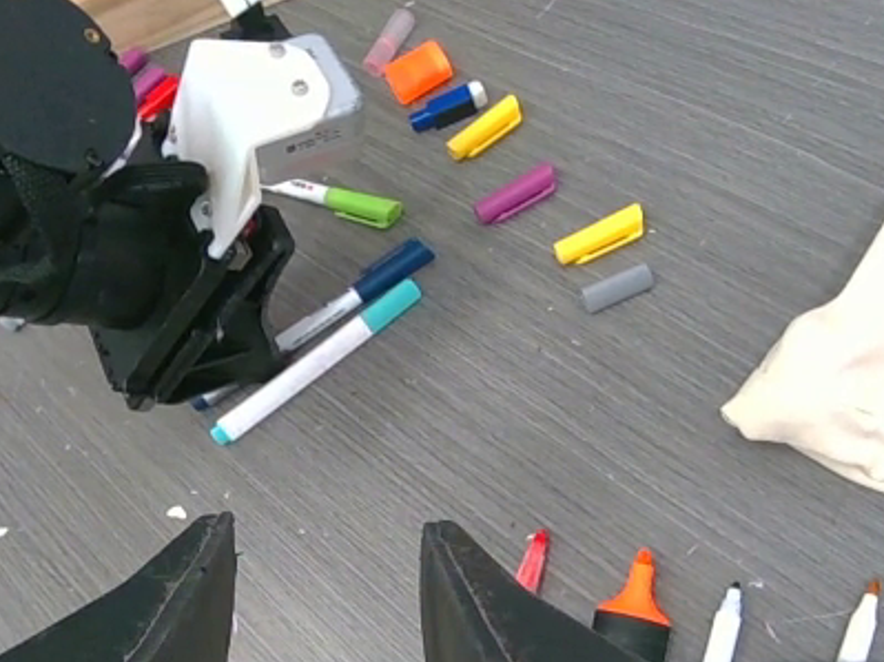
Prompt: Is the teal-capped white marker at 402,300 located at the right of the gripper, in this picture? Write 1 for yes and 0 for no.
Response: 1

Prompt: Is the gap between the fingertips and the purple pen cap at 530,189 smaller than 40 centimeters? Write 1 for yes and 0 for no.
Response: 1

Prompt: how far ahead along the gripper direction is the teal-capped white marker at 402,300
[centimeters] Digits only.
Response: 23.5

Prompt: Which direction and how far sideways to align the fingertips with the orange cap at 417,69 (centimeters)?
Response: 4.4 to the right

Prompt: I'd like the distance from the camera to the orange cap at 417,69. [centimeters] Digits only.
Response: 46.4

